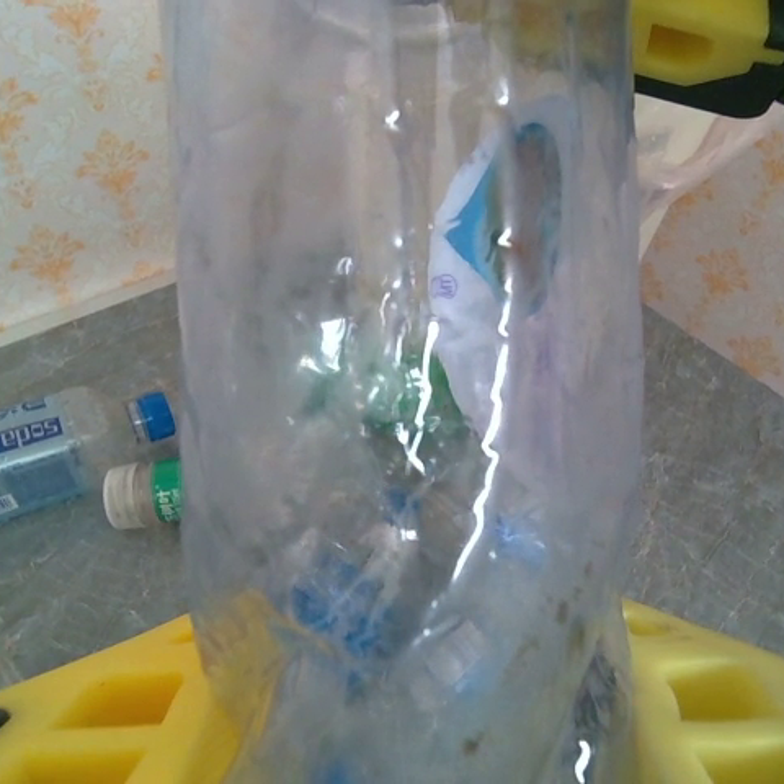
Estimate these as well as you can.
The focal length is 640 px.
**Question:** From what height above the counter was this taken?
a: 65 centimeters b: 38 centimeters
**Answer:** b

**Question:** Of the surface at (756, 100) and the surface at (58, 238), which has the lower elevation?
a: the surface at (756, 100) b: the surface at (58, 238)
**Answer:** b

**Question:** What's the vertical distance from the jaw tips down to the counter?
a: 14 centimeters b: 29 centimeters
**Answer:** b

